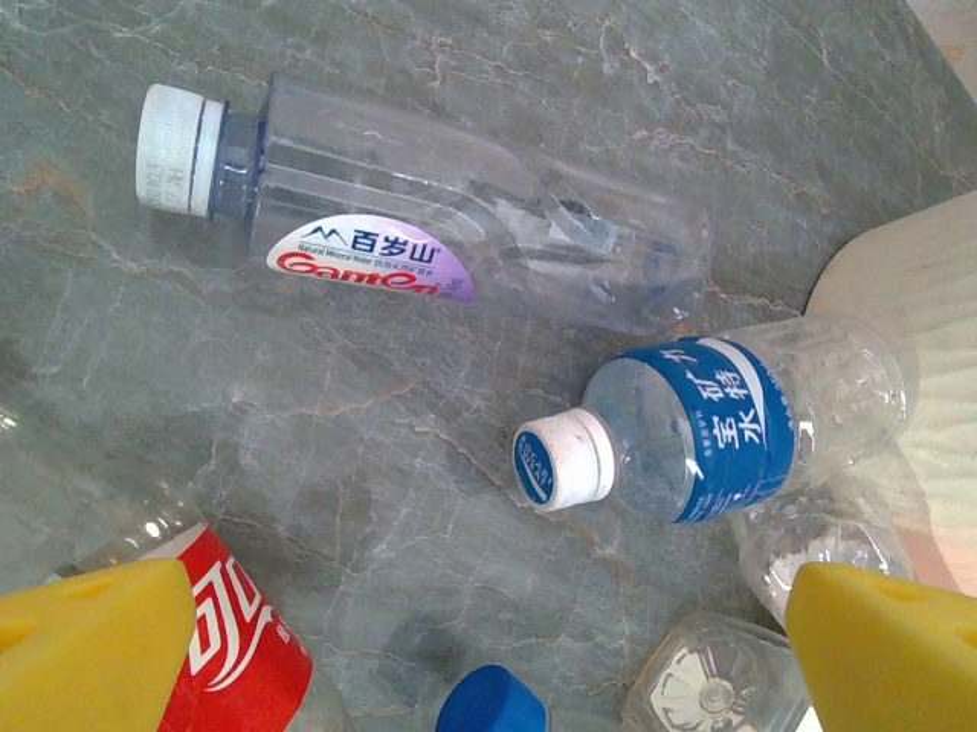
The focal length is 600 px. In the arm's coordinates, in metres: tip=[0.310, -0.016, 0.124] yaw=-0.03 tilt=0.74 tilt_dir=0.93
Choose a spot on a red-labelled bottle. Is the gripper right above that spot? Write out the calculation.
Red-labelled bottle: at (229, 656)
Where the gripper would land: (327, 517)
Gap right in the image ≈ -0.032 m
Gap up in the image ≈ -0.023 m
Image right, in the arm's axes = (cos(yaw), sin(yaw)) = (cos(-0.03), sin(-0.03)) = (1.000, -0.030)
Image up, in the arm's axes = (-sin(yaw), cos(yaw)) = (0.030, 1.000)
Move = gap right · image right + gap up · image up = -0.032 · (1.000, -0.030) + (-0.023) · (0.030, 1.000) = (-0.033, -0.022) m
Target = tip + move = (0.310, -0.016) + (-0.033, -0.022) = (0.277, -0.038) m
Distance to move = √((-0.033)² + (-0.022)²) = 0.040 m
Lined up (within 0.02 m)? 0.040 ≥ 0.02, so no
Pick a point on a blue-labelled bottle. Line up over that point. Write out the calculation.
Blue-labelled bottle: at (718, 426)
Where the gripper would land: (327, 517)
Gap right in the image ≈ 0.109 m
Gap up in the image ≈ 0.028 m
Image right, in the arm's axes = (cos(yaw), sin(yaw)) = (cos(-0.03), sin(-0.03)) = (1.000, -0.030)
Image up, in the arm's axes = (-sin(yaw), cos(yaw)) = (0.030, 1.000)
Move = gap right · image right + gap up · image up = 0.109 · (1.000, -0.030) + 0.028 · (0.030, 1.000) = (0.110, 0.025) m
Target = tip + move = (0.310, -0.016) + (0.110, 0.025) = (0.420, 0.009) m
Distance to move = √(0.110² + 0.025²) = 0.113 m
Lined up already (within 0.02 m)? 0.113 ≥ 0.02, so no
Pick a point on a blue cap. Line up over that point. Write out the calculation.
Blue cap: at (493, 703)
Where the gripper would land: (327, 517)
Gap right in the image ≈ 0.040 m
Gap up in the image ≈ -0.051 m
Image right, in the arm's axes = (cos(yaw), sin(yaw)) = (cos(-0.03), sin(-0.03)) = (1.000, -0.030)
Image up, in the arm's axes = (-sin(yaw), cos(yaw)) = (0.030, 1.000)
Move = gap right · image right + gap up · image up = 0.040 · (1.000, -0.030) + (-0.051) · (0.030, 1.000) = (0.038, -0.052) m
Target = tip + move = (0.310, -0.016) + (0.038, -0.052) = (0.348, -0.068) m
Distance to move = √(0.038² + (-0.052)²) = 0.064 m
Lined up already (within 0.02 m)? 0.064 ≥ 0.02, so no
